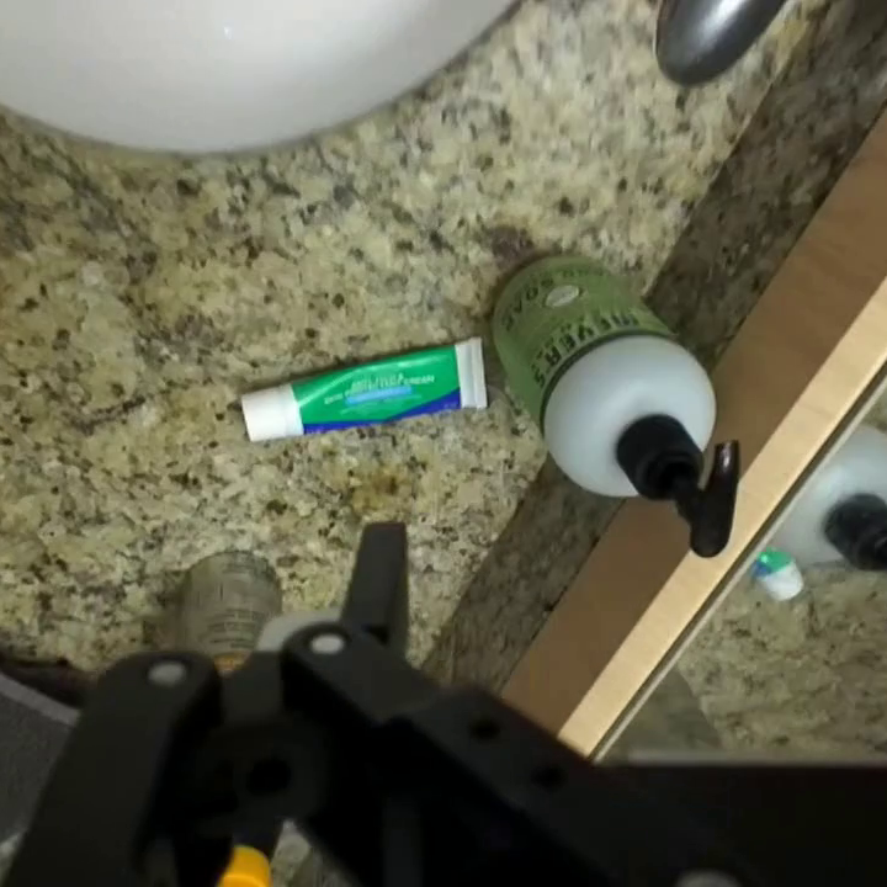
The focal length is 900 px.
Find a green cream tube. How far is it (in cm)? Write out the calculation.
Location: (421, 383)
Endpoints: (241, 408), (483, 372)
Apparent size = √((483 - 241)² + (408 - 372)²) = 245 px
Actual size ≈ 11.6 cm
Depth = focal length · actual size / apparent size = 900 · 11.6 / 245 = 42.6 cm
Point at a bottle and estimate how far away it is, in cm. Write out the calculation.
Location: (614, 389)
Endpoints: (558, 465), (686, 350)
Apparent size = √((686 - 558)² + (465 - 350)²) = 172 px
Actual size ≈ 6.3 cm
Depth = focal length · actual size / apparent size = 900 · 6.3 / 172 = 33.0 cm
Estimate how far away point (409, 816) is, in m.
0.10
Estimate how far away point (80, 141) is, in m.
0.36
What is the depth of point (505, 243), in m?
0.42
